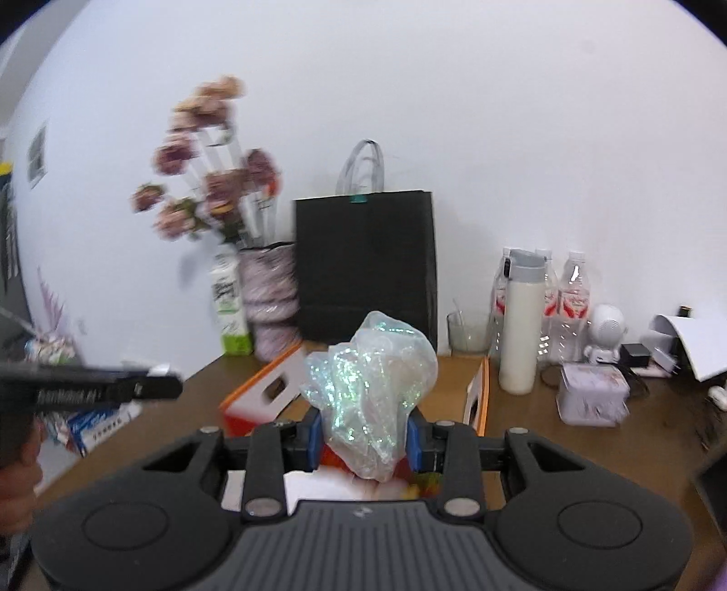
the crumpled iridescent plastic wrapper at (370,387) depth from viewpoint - 12 cm
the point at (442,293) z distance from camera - 64 cm
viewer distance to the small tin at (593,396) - 39 cm
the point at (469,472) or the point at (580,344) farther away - The point at (580,344)
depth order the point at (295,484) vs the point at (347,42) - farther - The point at (347,42)
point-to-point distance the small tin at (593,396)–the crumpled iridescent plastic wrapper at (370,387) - 43 cm
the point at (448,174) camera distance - 56 cm
